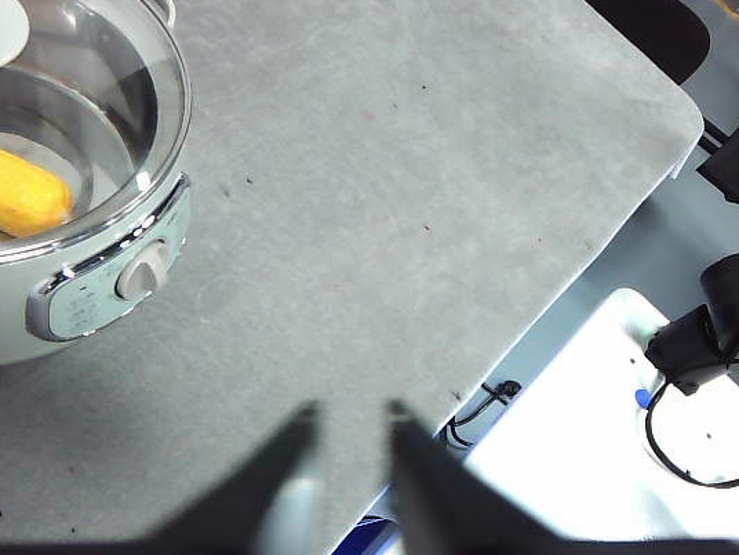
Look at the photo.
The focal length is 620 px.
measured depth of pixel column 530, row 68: 75.5 cm
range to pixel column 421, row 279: 53.8 cm
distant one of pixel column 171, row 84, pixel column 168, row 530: Pixel column 171, row 84
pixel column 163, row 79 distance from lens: 38.1 cm
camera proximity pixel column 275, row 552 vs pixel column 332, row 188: Pixel column 275, row 552
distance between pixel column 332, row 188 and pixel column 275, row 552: 48.6 cm
